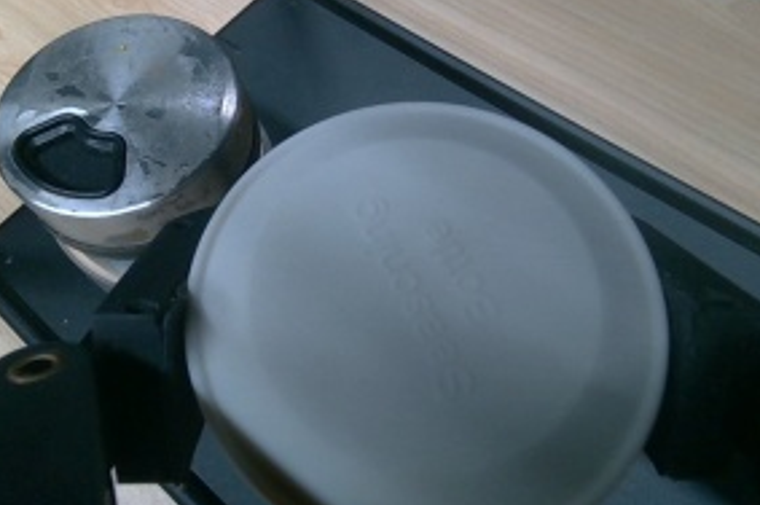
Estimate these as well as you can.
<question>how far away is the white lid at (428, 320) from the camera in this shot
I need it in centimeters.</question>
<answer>7.3 centimeters</answer>
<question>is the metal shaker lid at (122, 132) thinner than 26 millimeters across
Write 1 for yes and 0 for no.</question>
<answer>0</answer>
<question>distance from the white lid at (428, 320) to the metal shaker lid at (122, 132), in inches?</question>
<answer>3.0 inches</answer>
